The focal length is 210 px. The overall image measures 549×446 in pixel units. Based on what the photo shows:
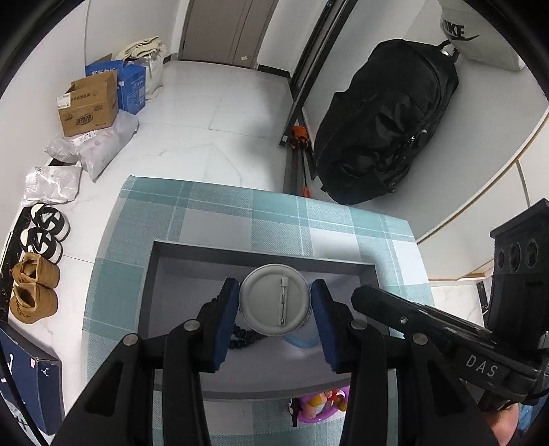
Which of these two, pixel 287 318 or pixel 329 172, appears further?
pixel 329 172

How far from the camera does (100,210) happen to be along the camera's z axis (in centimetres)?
57.1

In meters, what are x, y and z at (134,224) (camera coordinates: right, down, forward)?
(-0.143, -0.010, 0.182)

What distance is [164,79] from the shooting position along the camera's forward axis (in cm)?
117.2

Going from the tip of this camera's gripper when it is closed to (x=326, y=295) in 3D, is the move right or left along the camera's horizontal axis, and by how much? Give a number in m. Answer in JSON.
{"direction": "right", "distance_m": 0.026}

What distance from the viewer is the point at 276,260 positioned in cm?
15.4

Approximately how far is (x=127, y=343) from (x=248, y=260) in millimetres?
103

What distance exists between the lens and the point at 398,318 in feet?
0.330

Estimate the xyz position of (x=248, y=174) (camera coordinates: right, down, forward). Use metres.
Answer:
(-0.109, -0.253, 0.869)

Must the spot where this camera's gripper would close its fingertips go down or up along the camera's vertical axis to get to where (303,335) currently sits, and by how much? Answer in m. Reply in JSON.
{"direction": "down", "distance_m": 0.058}

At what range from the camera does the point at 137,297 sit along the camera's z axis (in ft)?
0.493

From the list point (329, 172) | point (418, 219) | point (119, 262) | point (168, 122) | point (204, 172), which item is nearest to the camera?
point (119, 262)

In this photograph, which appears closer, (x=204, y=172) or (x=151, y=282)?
(x=151, y=282)

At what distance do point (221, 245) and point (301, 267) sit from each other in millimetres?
85

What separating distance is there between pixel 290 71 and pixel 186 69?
108.0cm

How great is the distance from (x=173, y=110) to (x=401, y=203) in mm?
1218

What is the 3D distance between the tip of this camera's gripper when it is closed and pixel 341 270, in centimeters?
7.6

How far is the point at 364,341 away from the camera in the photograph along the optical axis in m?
0.066

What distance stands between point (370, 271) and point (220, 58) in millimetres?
2415

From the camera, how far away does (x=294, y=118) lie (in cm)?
90.2

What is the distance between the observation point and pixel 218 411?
0.122 meters

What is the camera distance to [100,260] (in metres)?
0.150

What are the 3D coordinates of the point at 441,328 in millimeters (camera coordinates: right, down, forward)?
(81, 46, 70)

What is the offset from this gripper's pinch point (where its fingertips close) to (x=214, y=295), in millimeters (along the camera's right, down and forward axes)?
(-52, 20, 46)

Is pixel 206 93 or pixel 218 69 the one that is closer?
pixel 206 93

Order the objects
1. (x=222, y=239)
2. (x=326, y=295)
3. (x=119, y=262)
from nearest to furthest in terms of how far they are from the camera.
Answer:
(x=326, y=295) → (x=119, y=262) → (x=222, y=239)

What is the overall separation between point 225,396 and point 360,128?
0.464m
